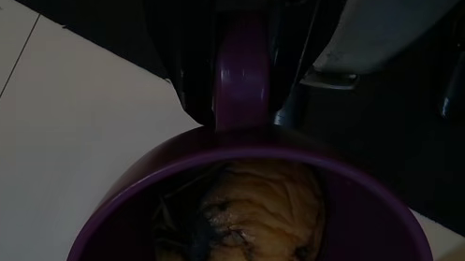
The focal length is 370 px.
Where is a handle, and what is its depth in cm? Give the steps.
Position in the image: (242, 57)
Endpoints: (240, 129), (242, 14)
Apparent size = √((242 - 240)² + (129 - 14)²) = 115 px
Real size ≈ 2.4 cm
Distance = focal length · real size / apparent size = 370 · 2.4 / 115 = 7.7 cm
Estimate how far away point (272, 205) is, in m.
0.13
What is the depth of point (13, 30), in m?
0.72
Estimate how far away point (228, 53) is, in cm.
7.6
